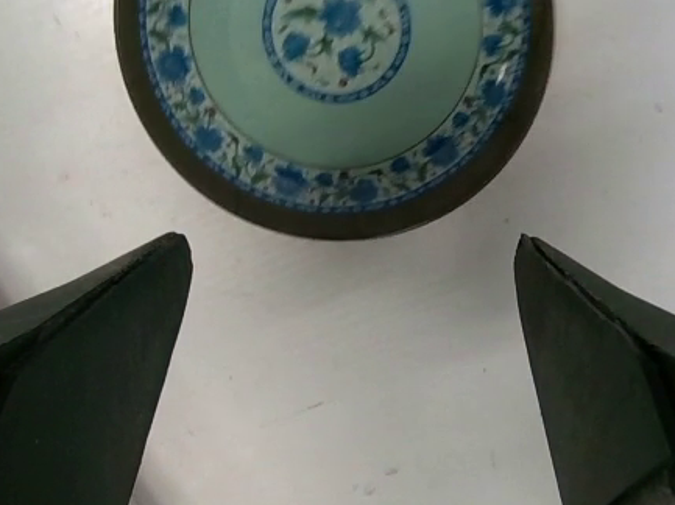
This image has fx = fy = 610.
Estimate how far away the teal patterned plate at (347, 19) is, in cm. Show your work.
Physical size: about 15.0 cm
Edges: (116, 19), (551, 19)
Apparent size = 551 - 116 = 435 px
Distance = focal length * physical size / apparent size = 610 * 15.0 / 435 = 21.0 cm
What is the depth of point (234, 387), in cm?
28.1
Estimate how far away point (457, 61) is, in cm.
22.7
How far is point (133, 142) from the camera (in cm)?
24.5
